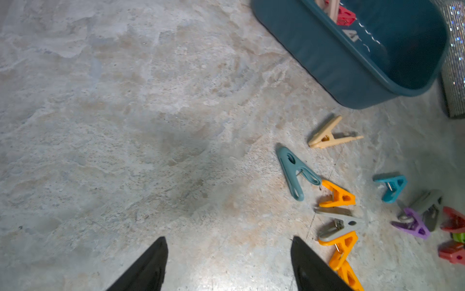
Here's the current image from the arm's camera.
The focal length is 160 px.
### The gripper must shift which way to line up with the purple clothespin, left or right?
right

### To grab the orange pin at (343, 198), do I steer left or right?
right

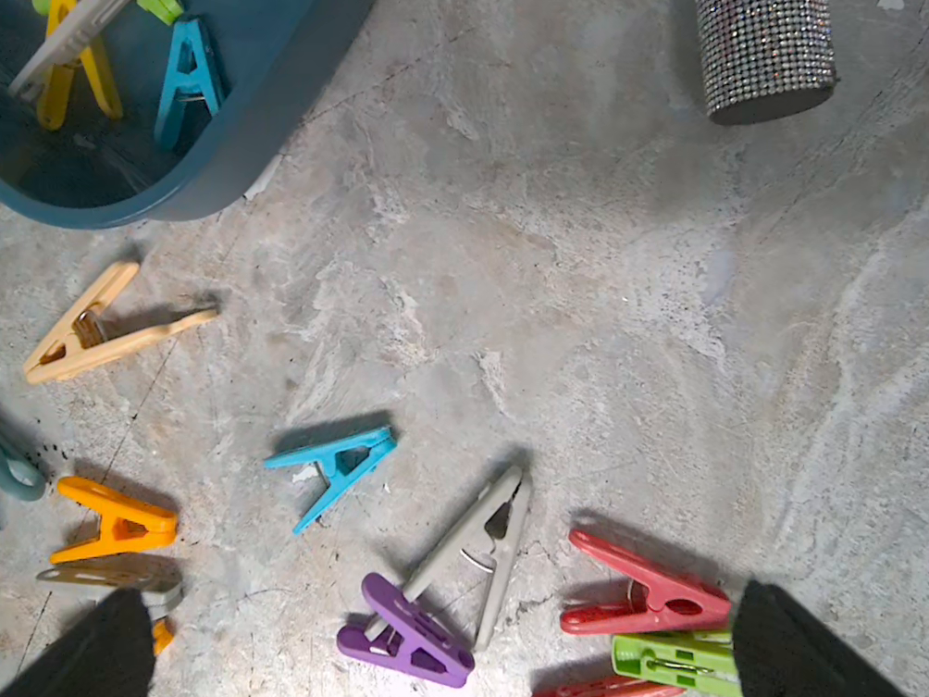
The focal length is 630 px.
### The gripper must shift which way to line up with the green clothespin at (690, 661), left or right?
right

